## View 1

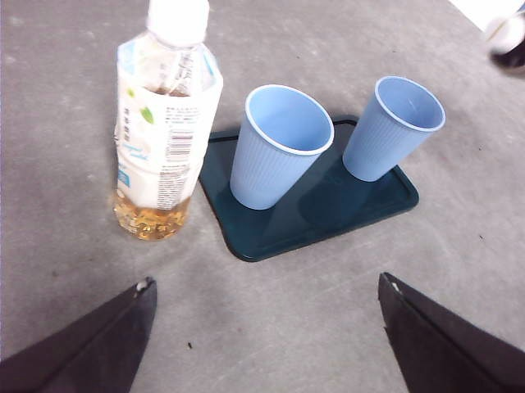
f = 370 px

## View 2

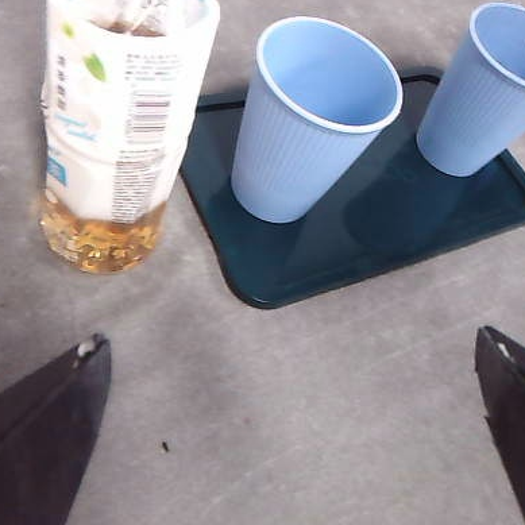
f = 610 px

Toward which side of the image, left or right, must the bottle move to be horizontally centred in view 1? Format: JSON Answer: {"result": "right"}
